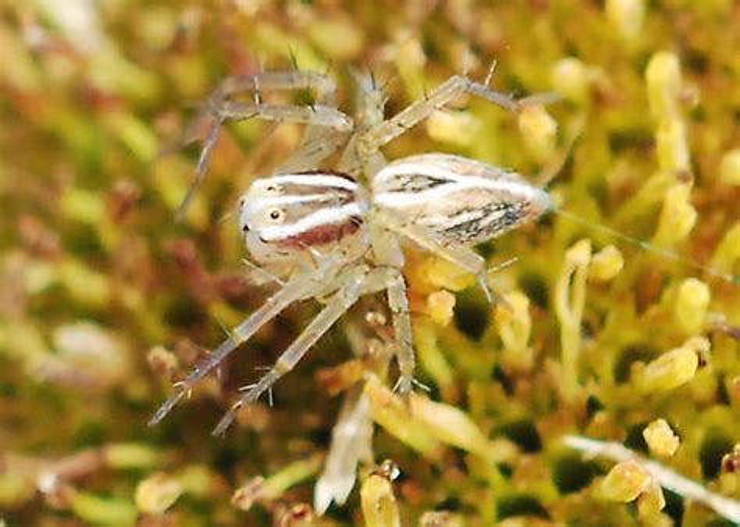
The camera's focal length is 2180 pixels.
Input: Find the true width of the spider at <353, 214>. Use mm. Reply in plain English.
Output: Edge to edge, the spider at <353, 214> spans 7mm.
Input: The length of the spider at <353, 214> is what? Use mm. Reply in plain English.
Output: Taking its longest dimension, the spider at <353, 214> measures about 10mm.
